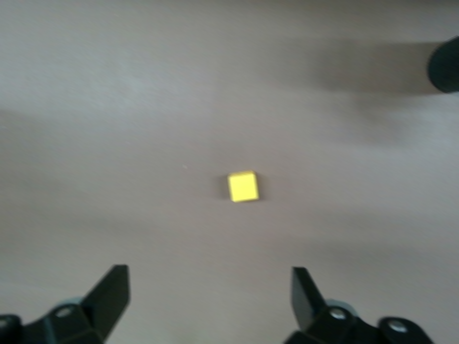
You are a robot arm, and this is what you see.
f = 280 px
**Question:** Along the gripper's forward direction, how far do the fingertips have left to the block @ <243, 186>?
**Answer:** 369 millimetres.

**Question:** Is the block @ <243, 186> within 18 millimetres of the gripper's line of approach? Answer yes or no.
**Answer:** No.

